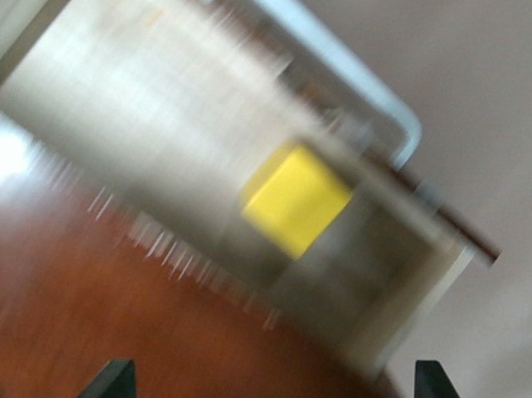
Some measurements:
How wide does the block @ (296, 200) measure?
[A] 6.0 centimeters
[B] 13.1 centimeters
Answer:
A
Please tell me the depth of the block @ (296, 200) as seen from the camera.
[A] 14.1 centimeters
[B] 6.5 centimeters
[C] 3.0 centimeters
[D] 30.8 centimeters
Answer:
D
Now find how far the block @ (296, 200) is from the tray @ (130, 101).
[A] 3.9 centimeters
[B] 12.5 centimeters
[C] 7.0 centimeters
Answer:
B
